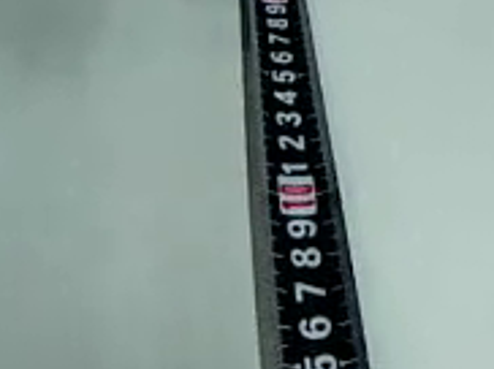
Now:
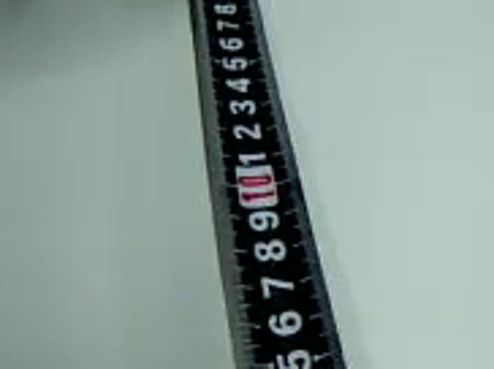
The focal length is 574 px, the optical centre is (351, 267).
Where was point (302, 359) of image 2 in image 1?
[329, 363]
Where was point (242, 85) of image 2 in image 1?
[290, 97]
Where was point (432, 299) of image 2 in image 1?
[455, 315]
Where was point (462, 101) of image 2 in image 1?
out of view
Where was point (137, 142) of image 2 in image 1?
[176, 136]
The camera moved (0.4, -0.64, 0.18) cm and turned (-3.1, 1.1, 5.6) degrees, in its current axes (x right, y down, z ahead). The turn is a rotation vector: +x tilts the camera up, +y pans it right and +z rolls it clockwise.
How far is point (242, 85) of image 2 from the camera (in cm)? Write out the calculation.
Match in image 1: (290, 97)
Lens distortion: too large to triangulate
Estimated depth ≈ 16.3 cm
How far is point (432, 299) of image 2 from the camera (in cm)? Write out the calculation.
Match in image 1: (455, 315)
Lens distortion: small
With the camera's turn undone = (455, 315) rotated by (3.1, -1.1, -5.6) degrees = (446, 274)
Shift in y = 274 - 299 = -25 px
Pixels from centre = 274 - 267 = 7 px
Depth = (focal length * move down - pixels from centre * move ahead) / shift = (574 * (-0.64) - 7 * 0.18) / (-25) = (-367.36 - 1.26) / (-25) = -368.62 / (-25) = 14.7 cm
